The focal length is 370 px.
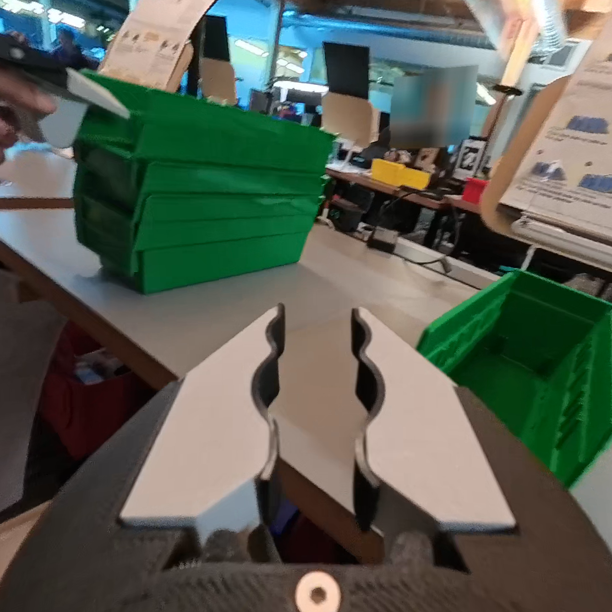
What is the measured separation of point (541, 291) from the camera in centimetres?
40.7

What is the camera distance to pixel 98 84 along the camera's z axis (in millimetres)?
354

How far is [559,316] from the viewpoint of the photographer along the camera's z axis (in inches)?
15.71

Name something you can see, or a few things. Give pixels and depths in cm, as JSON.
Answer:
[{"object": "grey table", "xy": [356, 282], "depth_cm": 56.8}]

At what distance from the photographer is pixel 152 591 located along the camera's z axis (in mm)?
47

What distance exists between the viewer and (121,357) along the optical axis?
32.7 cm

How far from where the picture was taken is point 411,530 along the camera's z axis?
6.3 cm

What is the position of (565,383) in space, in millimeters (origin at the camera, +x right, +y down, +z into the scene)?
(236, 72, 320)

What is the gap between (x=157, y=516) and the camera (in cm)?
6.1

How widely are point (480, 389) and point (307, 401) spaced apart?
19.2 centimetres

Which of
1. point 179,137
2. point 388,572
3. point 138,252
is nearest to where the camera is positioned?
point 388,572

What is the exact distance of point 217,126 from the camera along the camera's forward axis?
14.32 inches

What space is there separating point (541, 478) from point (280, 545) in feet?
1.01

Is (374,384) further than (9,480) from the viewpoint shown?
No

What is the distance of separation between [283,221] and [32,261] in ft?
0.93

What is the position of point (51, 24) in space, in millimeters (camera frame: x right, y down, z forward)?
(-3331, -3649, 5427)

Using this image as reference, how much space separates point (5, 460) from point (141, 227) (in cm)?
65.2
